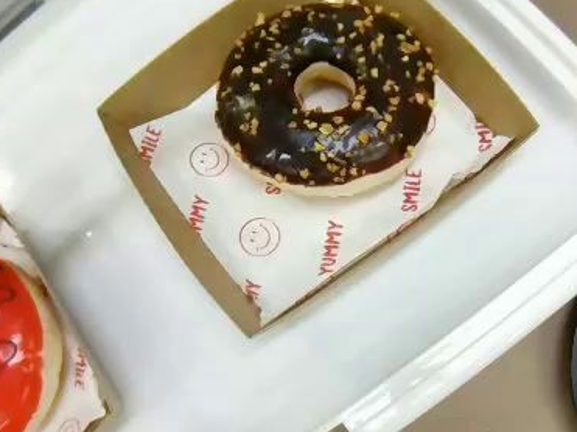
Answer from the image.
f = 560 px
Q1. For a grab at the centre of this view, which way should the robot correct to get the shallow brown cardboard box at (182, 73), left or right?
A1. left

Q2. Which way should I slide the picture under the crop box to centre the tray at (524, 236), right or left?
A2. left

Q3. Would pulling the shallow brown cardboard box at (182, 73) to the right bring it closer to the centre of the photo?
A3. yes

